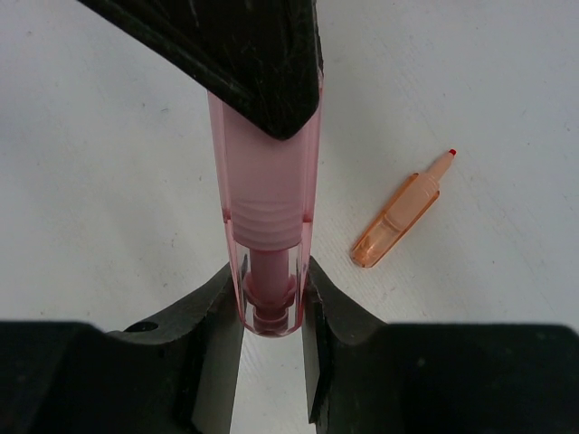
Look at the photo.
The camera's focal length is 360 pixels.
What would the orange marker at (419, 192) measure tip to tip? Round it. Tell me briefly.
around 0.12 m
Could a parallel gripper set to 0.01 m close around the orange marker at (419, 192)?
No.
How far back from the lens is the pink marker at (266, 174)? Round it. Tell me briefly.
Looks like 0.09 m.
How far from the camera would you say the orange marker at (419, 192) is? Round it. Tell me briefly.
Depth: 0.27 m.
